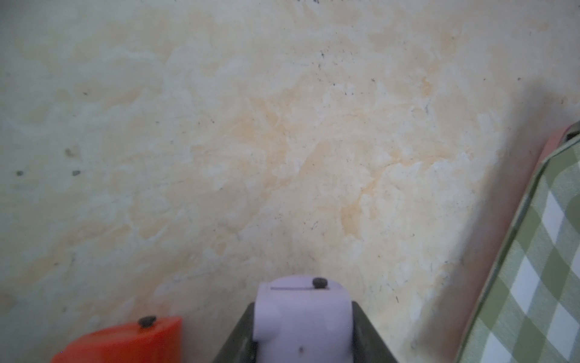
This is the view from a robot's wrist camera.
Measured left/right from the fingertips, the red flashlight sits 6.5 cm left.
The distance from the camera to the red flashlight comes out to 7.6 cm.
